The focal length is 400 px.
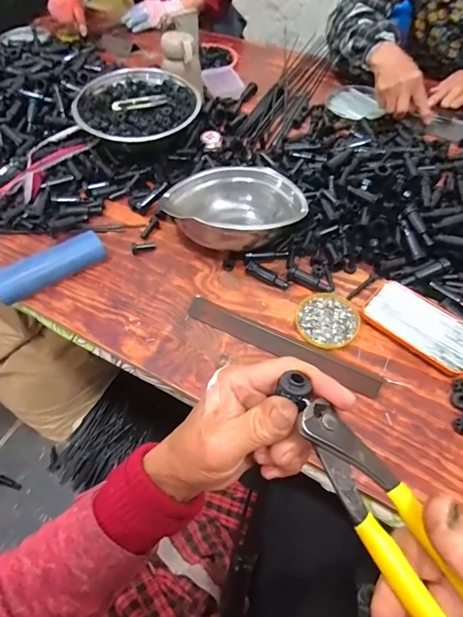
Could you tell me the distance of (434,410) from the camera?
472 millimetres

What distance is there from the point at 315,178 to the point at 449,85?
445 millimetres

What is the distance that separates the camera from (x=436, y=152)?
0.75 meters

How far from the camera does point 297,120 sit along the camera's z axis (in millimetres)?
832

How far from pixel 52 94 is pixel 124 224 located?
329 millimetres

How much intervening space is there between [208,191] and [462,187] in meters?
0.45

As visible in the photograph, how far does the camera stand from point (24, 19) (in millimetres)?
1199

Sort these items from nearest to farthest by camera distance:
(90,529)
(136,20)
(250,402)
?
(250,402) → (90,529) → (136,20)

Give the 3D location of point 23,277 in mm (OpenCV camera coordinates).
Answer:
(-301, -45, 575)

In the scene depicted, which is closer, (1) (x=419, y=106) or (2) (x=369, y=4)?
(1) (x=419, y=106)

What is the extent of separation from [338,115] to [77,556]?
883 mm

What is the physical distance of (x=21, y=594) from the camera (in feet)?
0.94

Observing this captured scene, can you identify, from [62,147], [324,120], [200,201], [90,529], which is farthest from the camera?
[324,120]

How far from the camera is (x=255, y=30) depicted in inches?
73.28

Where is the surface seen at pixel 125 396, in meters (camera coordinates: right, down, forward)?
(-0.303, 0.250, 1.130)

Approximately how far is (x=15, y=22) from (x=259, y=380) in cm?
144.2

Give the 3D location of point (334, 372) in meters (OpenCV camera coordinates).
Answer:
(0.129, 0.080, 0.498)

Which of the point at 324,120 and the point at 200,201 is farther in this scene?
the point at 324,120

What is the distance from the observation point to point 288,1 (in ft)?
5.62

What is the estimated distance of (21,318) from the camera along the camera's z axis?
2.854 ft

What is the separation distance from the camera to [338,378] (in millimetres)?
494

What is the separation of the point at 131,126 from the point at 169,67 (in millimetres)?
165

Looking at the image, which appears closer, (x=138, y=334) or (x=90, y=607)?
(x=90, y=607)
